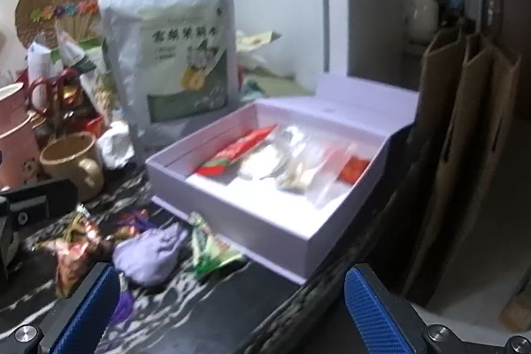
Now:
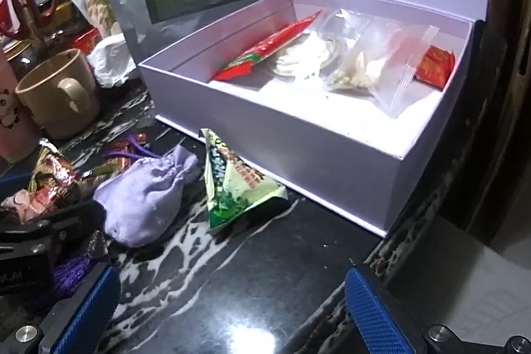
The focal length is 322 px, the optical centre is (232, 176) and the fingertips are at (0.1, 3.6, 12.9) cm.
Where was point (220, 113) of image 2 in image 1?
[200, 202]
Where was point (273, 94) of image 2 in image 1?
[236, 189]
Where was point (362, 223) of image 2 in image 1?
[288, 276]
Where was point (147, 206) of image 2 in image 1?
[159, 260]
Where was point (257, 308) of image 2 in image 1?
[225, 323]
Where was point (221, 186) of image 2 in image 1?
[203, 251]
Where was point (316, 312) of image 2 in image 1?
[259, 326]
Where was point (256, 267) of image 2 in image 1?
[224, 300]
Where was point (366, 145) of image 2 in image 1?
[289, 232]
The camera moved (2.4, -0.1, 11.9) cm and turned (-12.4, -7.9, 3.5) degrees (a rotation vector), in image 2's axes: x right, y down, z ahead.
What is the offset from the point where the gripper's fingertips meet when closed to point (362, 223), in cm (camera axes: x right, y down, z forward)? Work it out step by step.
Same point in image 1: (288, 276)
Lens distortion: too large to triangulate
Depth ~ 16.9 cm
Right of the camera ~ 7.3 cm
Down from the camera ~ 2.6 cm
Offset = (right, down, depth) - fingertips = (7.3, 2.6, 16.9) - (0.1, 3.6, 12.9) = (7.2, -1.0, 4.0) cm
Between the fingers? no
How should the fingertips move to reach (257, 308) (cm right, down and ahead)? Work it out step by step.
Same point in image 1: (225, 323)
Lens distortion: too large to triangulate
Depth ~ 15.3 cm
Right of the camera ~ 1.3 cm
Down from the camera ~ 6.7 cm
Offset = (right, down, depth) - fingertips = (1.3, 6.7, 15.3) - (0.1, 3.6, 12.9) = (1.2, 3.1, 2.4) cm
Between the fingers? no
